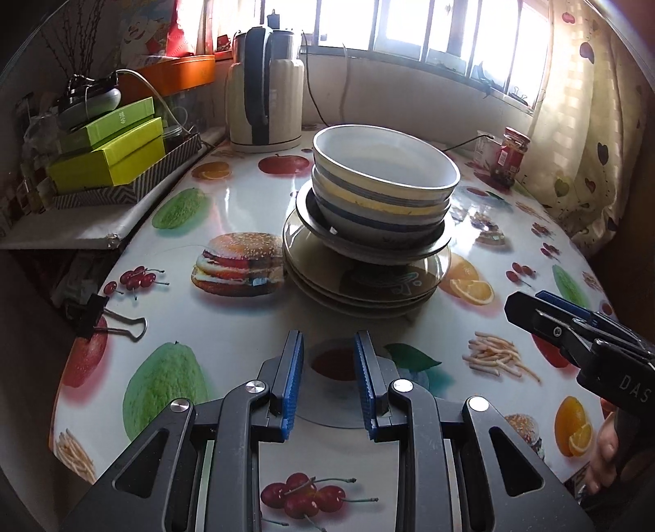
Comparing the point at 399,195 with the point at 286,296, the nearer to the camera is the point at 399,195.
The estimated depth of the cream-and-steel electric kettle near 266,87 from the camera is 11.6 inches.
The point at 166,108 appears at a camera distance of 14.0 inches.
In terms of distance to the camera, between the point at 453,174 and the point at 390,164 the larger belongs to the point at 390,164.
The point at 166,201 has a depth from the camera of 11.4 inches.
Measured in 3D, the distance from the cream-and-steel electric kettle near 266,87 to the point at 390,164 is 9.9 inches.
